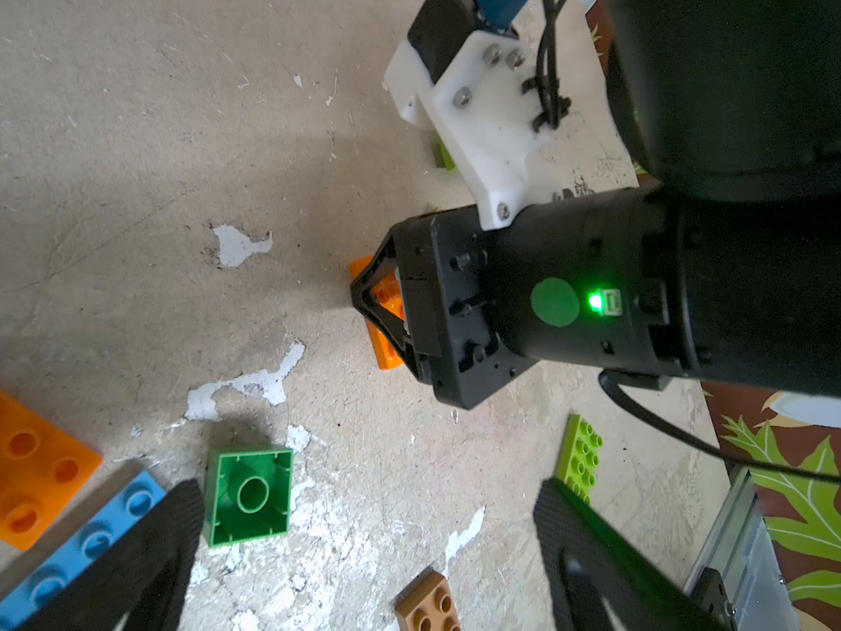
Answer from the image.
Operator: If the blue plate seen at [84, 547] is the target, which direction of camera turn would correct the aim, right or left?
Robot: Left.
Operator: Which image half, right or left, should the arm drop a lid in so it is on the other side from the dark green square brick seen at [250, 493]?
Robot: Right.
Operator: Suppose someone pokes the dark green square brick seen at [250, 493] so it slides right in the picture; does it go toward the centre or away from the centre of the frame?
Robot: Toward the centre.
